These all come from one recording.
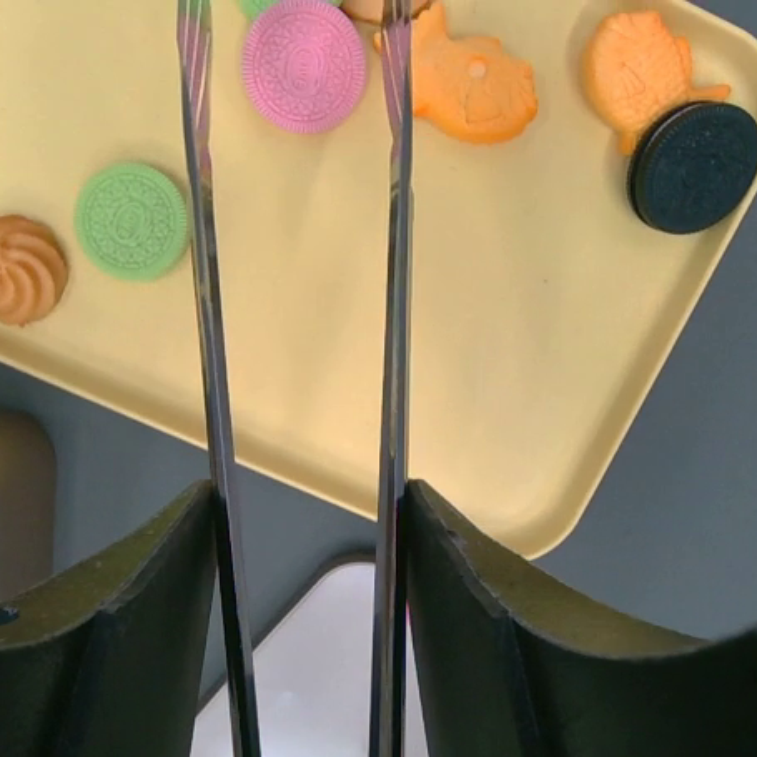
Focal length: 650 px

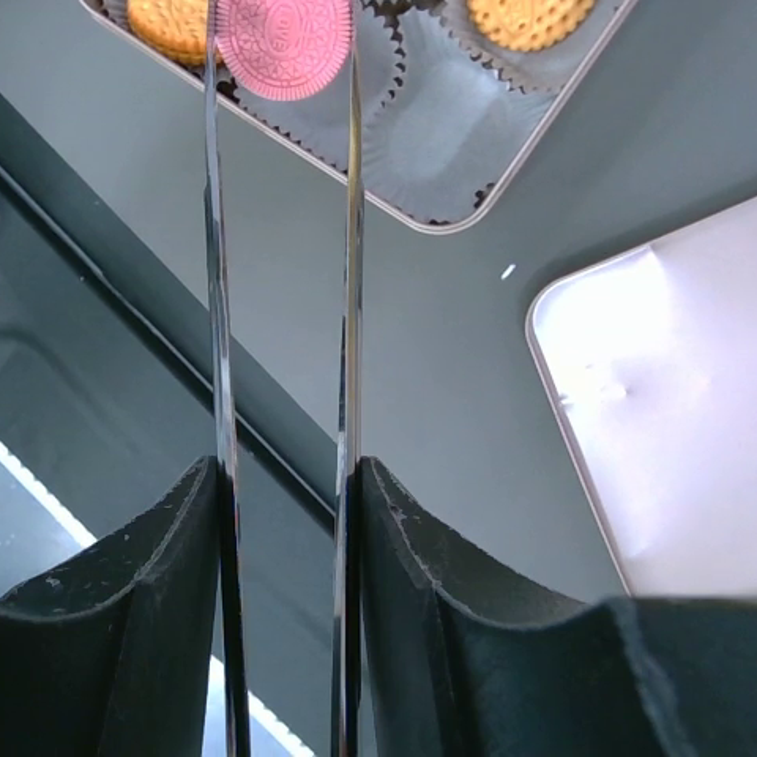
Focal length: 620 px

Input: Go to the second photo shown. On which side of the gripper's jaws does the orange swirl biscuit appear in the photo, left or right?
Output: Right
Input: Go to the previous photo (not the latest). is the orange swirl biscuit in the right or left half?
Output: Left
